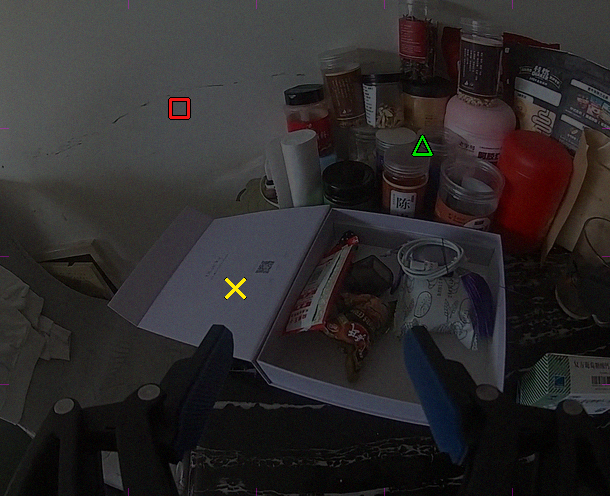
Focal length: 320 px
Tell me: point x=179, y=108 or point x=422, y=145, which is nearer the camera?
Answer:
point x=422, y=145
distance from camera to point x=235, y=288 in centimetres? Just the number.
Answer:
35.9
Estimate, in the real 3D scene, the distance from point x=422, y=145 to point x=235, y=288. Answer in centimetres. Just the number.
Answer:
29.8
